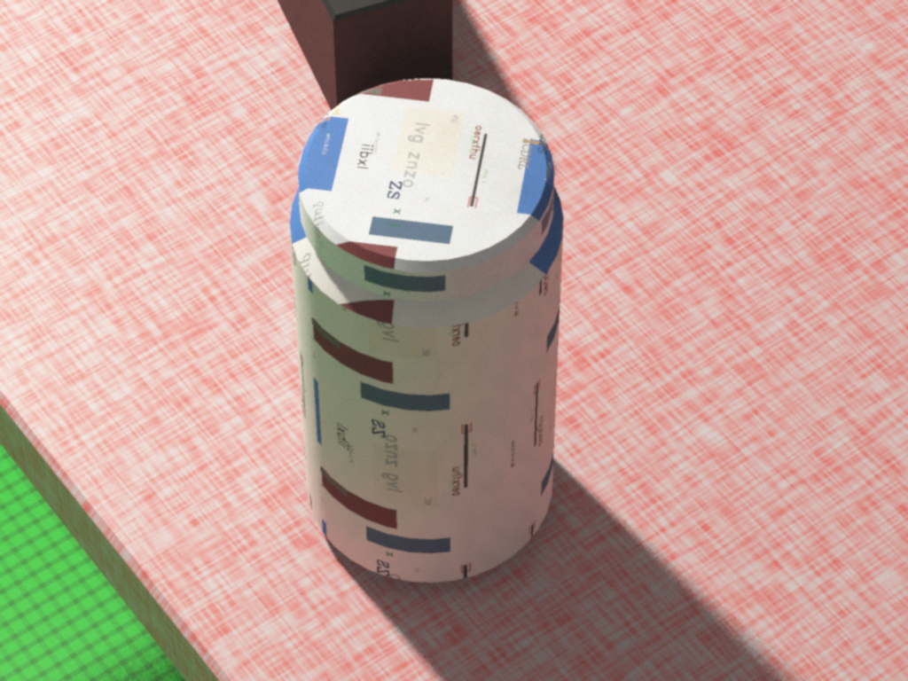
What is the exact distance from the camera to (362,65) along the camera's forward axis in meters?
0.936

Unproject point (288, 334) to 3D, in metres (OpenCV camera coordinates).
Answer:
(-0.048, -0.002, 0.903)

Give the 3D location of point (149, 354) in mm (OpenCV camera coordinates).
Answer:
(-89, 4, 898)

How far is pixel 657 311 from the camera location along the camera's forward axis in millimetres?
908

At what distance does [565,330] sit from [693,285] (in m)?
0.042

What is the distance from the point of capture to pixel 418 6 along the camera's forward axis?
92.5 cm

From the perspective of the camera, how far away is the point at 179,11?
0.984 metres

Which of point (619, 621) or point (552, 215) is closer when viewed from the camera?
point (552, 215)

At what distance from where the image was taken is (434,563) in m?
0.835

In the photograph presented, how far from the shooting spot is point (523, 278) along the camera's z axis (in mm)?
760

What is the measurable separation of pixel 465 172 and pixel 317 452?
4.11 inches

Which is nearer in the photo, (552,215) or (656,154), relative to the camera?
(552,215)

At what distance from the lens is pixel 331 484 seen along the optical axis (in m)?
0.826

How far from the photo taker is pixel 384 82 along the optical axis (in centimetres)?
94.5

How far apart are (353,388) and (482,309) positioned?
47mm

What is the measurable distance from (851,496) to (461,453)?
0.131m

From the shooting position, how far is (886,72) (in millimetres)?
967

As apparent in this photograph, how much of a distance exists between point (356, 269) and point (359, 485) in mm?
87

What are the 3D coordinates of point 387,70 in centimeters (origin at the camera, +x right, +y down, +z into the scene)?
(-2.0, -8.2, 94.2)

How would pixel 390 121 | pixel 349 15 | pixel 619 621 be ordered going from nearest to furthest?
pixel 390 121 → pixel 619 621 → pixel 349 15

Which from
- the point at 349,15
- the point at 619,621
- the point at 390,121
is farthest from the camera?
the point at 349,15

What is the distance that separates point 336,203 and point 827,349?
205mm

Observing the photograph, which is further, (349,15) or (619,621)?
(349,15)
